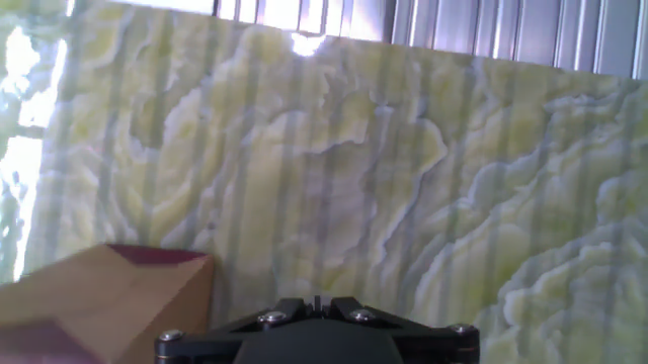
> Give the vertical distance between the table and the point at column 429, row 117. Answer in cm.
0.0 centimetres
